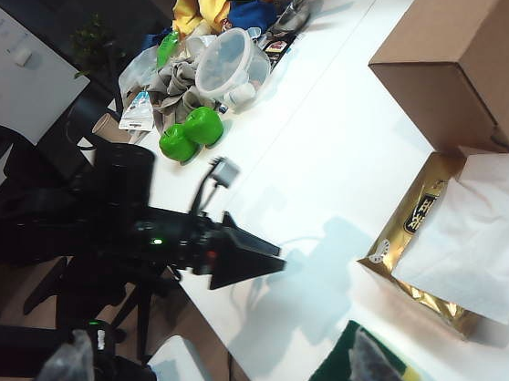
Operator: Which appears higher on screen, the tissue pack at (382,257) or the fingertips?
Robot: In the 2D image, the tissue pack at (382,257) appears higher than the fingertips.
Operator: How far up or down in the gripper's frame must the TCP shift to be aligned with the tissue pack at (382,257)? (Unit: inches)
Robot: Shift 6.6 in down.
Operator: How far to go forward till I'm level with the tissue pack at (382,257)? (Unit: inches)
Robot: Still 8.5 in.
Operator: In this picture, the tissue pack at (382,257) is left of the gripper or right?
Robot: Right, no doubt.
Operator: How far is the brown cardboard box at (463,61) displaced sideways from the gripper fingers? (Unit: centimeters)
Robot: From here, 13.8 cm right.
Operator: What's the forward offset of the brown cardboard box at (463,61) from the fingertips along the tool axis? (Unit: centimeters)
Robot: Estimated 21.9 cm.
